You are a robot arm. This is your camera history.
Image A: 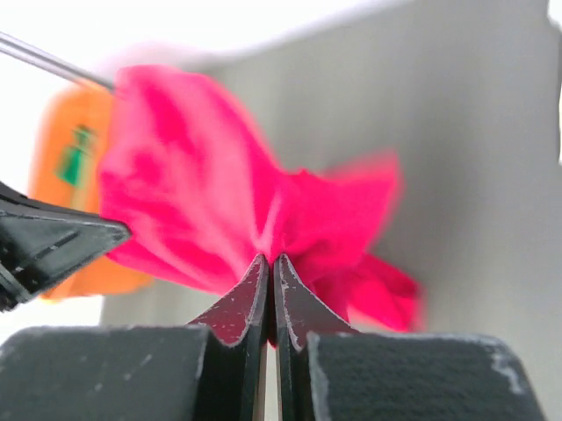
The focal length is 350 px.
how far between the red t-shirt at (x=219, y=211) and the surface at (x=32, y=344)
0.152m
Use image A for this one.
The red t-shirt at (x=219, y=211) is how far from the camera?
0.184m
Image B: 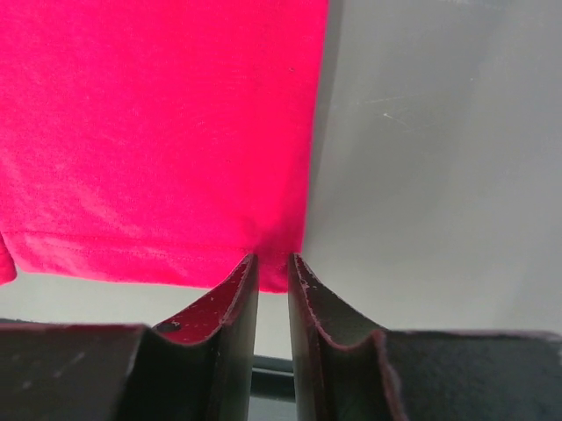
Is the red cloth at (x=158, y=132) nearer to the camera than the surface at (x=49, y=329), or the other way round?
the surface at (x=49, y=329)
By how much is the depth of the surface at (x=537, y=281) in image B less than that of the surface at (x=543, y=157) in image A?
0.159m
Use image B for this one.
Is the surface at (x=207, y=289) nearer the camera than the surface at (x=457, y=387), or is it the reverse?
the surface at (x=457, y=387)
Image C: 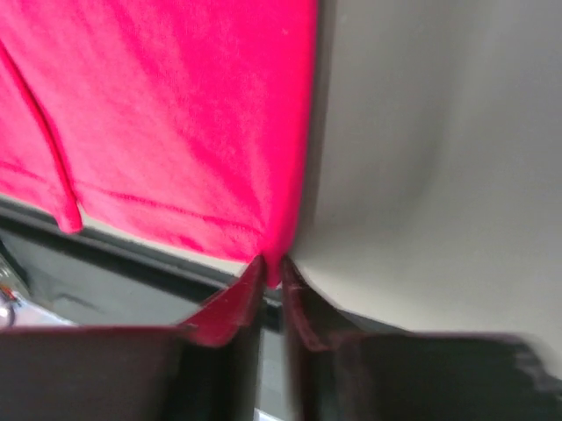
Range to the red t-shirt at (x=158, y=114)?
0.125m
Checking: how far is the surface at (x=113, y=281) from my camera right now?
0.247m
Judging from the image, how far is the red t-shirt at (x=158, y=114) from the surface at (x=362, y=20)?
0.077m
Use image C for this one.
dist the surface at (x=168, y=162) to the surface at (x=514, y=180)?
0.119m
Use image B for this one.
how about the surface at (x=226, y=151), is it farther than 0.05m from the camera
yes
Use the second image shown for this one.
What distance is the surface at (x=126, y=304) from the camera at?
0.183m
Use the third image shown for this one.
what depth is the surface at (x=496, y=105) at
0.084m
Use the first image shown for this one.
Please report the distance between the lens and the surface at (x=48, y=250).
0.248m
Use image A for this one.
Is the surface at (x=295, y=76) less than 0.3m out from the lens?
no
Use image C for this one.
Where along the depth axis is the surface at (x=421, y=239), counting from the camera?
0.119m
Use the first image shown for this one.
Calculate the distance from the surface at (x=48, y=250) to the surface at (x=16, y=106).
0.644m
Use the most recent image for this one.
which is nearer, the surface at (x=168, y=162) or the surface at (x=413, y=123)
the surface at (x=413, y=123)
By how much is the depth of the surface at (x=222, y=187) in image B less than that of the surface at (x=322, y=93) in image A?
0.343m
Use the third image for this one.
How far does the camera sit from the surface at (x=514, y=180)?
0.094m
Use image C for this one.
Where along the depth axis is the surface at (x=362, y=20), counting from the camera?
0.085m
